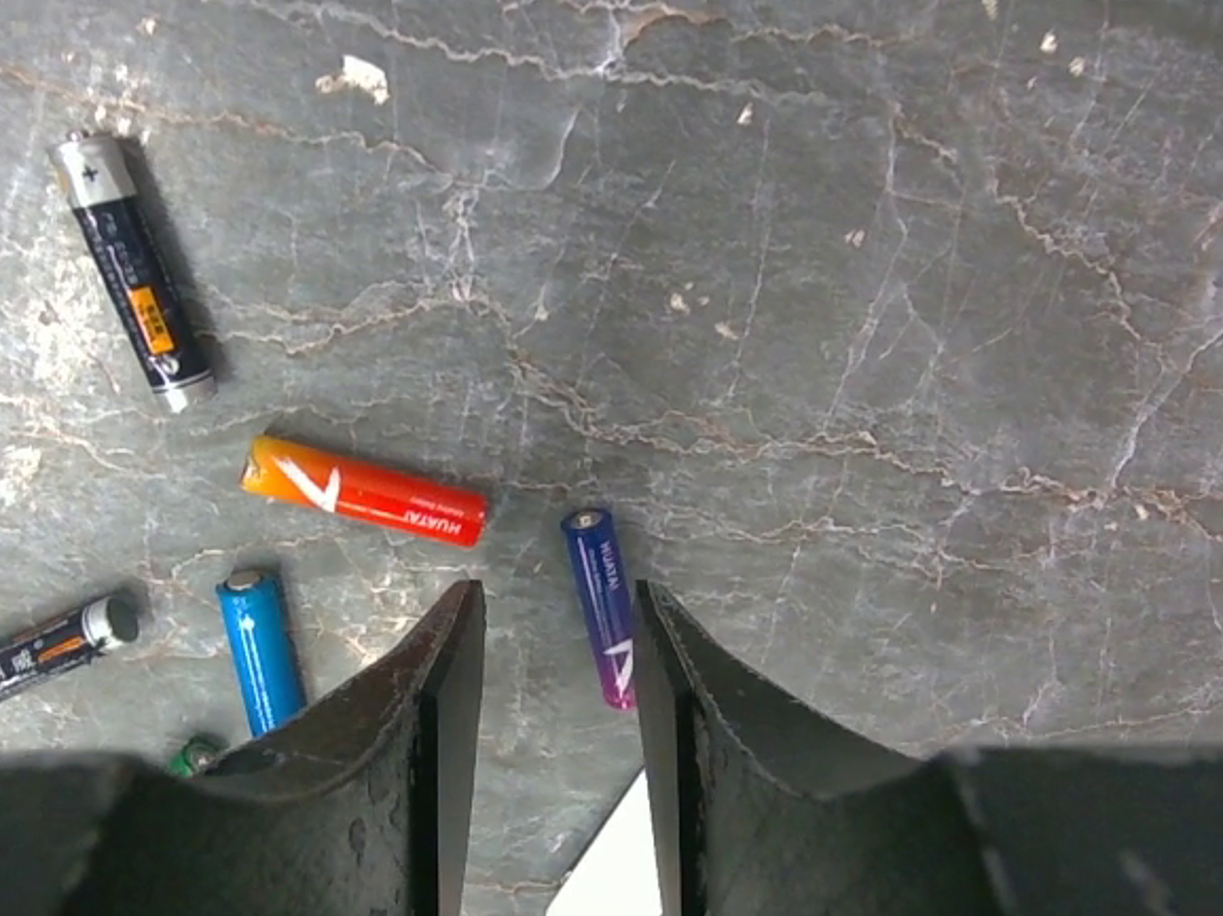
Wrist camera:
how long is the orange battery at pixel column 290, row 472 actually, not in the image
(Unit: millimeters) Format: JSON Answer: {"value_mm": 41}
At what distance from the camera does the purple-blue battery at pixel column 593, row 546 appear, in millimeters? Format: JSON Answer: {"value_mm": 160}
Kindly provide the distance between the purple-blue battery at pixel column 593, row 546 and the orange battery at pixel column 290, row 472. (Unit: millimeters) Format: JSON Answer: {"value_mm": 57}
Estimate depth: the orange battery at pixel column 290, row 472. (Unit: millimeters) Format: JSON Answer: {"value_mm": 142}
